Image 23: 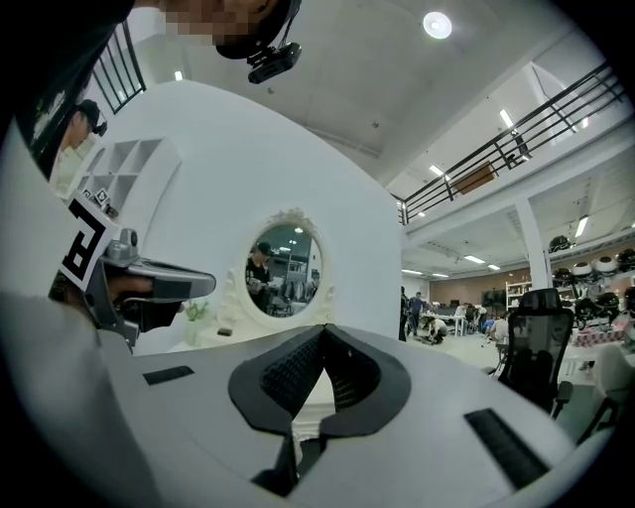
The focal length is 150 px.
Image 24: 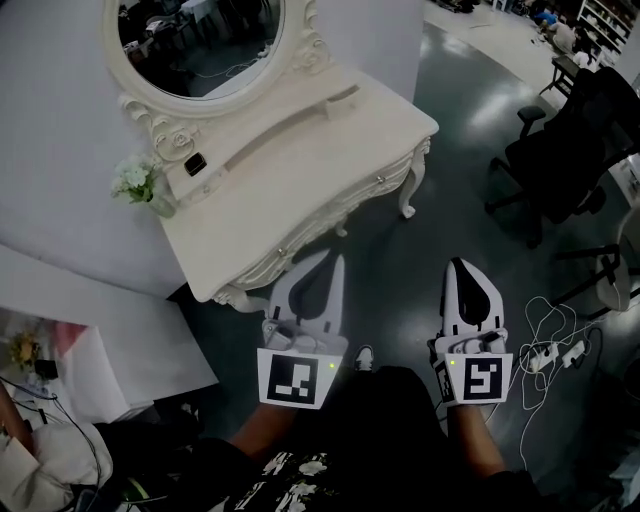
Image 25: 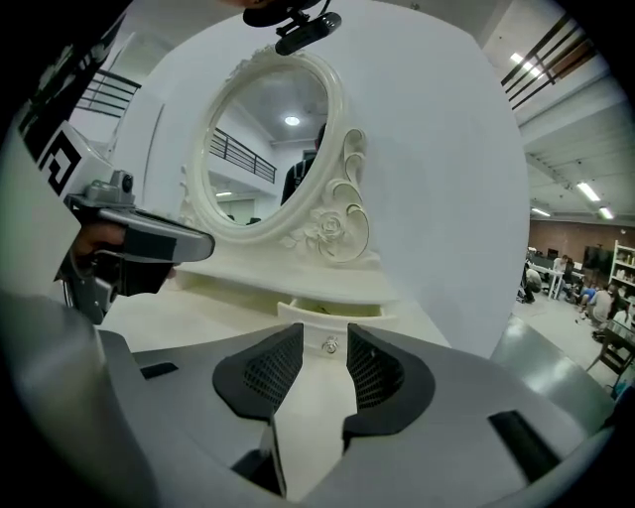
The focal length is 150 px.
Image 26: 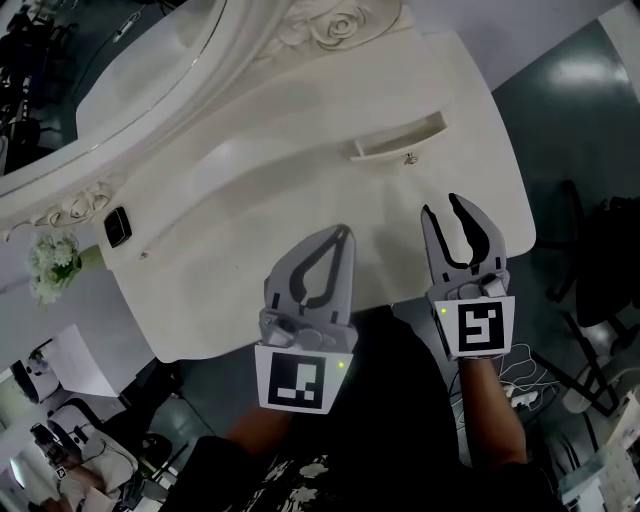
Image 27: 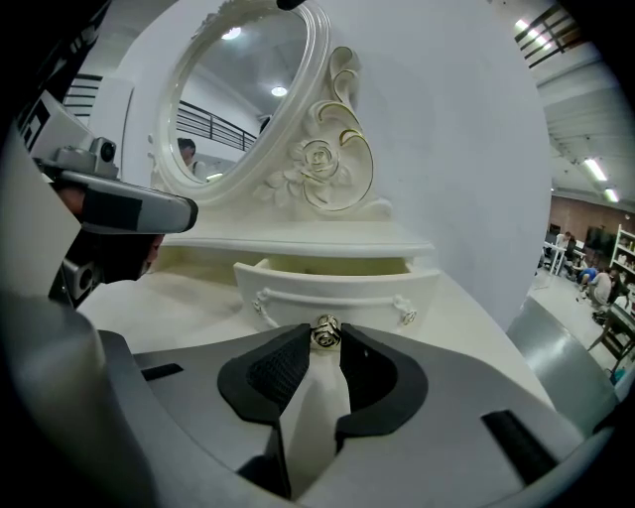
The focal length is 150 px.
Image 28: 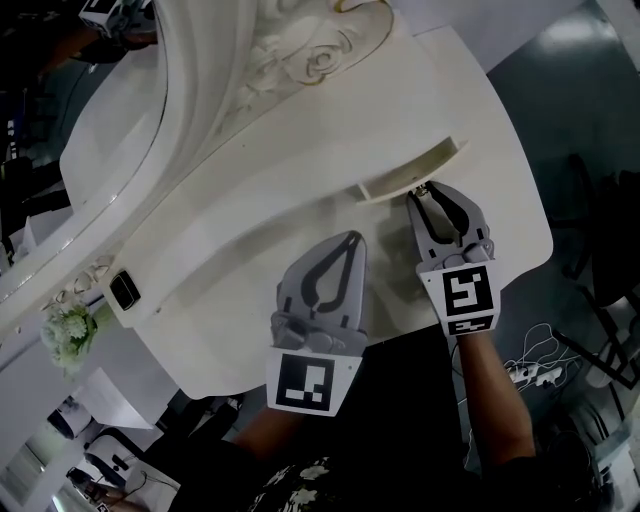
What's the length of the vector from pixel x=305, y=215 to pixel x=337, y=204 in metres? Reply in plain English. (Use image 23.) Taking depth into account, pixel x=305, y=215 and pixel x=337, y=204 are 0.28m apart.
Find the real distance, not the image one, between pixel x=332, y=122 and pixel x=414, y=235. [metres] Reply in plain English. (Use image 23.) The straight-line distance between pixel x=332, y=122 and pixel x=414, y=235 is 3.82m.
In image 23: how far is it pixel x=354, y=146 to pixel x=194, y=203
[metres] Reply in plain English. As the crow flies, pixel x=354, y=146 to pixel x=194, y=203 is 4.93m.
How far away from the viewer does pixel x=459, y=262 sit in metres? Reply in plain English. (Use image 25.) The distance between the lens and pixel x=459, y=262 is 0.30m.
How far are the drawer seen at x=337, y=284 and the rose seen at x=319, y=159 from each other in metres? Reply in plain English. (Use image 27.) The straight-line distance between the drawer seen at x=337, y=284 and the rose seen at x=319, y=159 is 0.18m.
